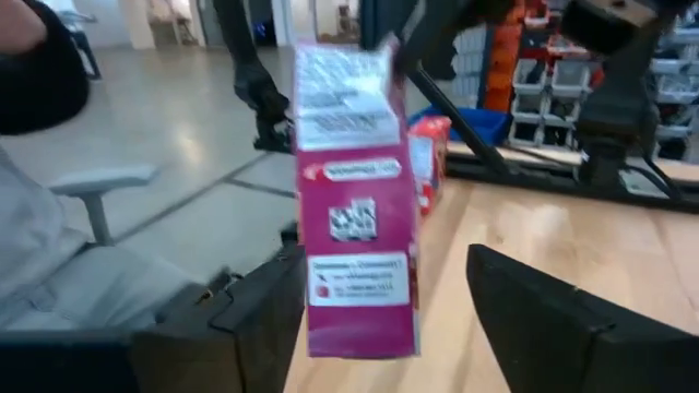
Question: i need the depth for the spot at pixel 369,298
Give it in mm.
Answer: 121 mm.

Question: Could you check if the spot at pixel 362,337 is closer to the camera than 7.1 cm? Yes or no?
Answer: No.

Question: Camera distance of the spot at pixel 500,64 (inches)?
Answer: 88.4 in.

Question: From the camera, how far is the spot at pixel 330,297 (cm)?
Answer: 12.3 cm.

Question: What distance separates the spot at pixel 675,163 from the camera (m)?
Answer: 0.603 m.

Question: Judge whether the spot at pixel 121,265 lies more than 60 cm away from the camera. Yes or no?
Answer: Yes.

